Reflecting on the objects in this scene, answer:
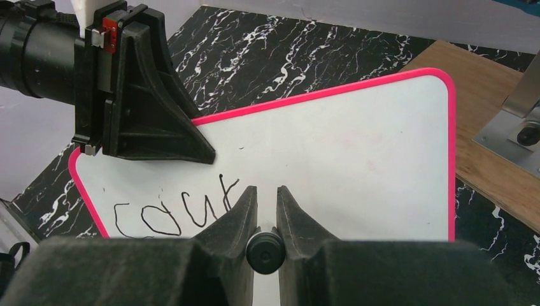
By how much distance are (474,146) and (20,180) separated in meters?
0.90

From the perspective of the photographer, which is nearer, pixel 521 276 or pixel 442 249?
pixel 442 249

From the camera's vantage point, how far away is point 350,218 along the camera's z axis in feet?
0.86

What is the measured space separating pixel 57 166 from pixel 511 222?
840 millimetres

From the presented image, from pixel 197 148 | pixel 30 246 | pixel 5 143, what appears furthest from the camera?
pixel 5 143

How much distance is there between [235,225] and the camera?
0.296 feet

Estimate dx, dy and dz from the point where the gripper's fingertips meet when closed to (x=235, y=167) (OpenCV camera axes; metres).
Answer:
(-0.023, -0.007, 0.100)

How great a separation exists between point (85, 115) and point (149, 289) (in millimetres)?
193

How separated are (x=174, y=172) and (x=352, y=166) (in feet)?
0.53

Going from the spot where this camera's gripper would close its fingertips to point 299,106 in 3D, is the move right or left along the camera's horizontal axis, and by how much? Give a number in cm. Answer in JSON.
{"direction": "right", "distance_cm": 3.2}

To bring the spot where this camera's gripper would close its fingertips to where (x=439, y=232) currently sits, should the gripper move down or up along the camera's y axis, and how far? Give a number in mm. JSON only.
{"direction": "down", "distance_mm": 55}

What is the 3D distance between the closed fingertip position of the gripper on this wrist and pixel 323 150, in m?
0.11

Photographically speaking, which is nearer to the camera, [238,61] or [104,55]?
[104,55]

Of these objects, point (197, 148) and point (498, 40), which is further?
point (498, 40)

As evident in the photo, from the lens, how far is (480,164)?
391 millimetres

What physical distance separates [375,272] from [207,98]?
24.25 inches

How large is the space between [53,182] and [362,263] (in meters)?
0.74

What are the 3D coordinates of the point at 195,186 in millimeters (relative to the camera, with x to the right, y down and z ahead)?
(-69, 28, 256)

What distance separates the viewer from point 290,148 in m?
0.24

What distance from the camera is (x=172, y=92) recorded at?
0.23 m

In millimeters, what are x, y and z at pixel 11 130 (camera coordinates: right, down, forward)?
(-557, -55, 588)

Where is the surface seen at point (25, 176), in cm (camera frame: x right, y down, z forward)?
(-56.3, 4.7, 62.8)

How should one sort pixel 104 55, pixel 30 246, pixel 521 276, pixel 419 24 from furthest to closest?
pixel 419 24
pixel 30 246
pixel 521 276
pixel 104 55

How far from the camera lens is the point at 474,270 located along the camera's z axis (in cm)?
3.2

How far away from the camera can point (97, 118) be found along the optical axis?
193mm

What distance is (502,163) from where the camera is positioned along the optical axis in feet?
1.26

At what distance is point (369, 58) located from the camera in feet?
1.84
